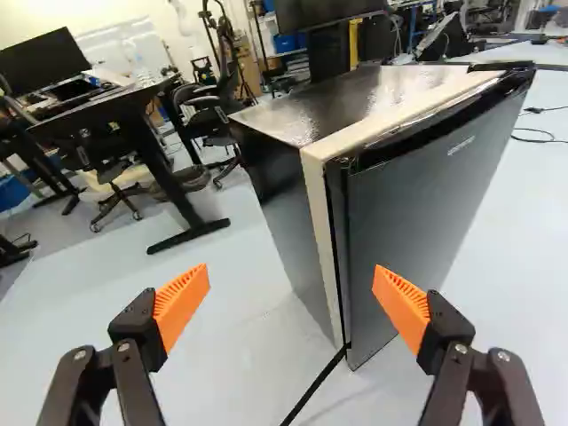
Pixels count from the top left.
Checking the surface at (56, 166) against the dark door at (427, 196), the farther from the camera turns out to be the surface at (56, 166).
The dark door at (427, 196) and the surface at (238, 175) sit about 186.9 centimetres from each other.
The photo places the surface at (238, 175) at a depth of 201.6 centimetres.
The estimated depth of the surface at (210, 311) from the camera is 102.2 centimetres.
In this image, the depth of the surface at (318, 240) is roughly 39.8 centimetres.
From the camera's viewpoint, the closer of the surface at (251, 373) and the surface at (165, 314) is the surface at (165, 314).
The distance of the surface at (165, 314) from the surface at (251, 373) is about 85.8 centimetres.
